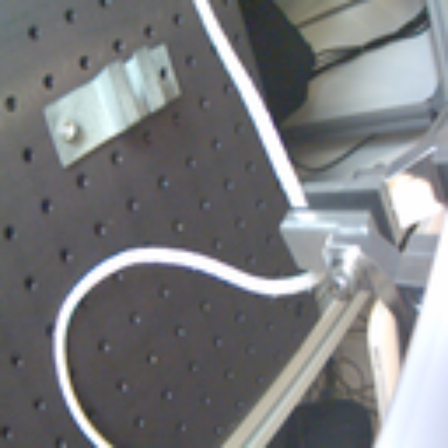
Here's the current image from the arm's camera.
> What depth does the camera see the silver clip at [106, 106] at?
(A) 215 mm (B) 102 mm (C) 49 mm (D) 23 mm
(A) 215 mm
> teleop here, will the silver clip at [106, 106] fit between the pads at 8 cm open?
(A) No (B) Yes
(B) Yes
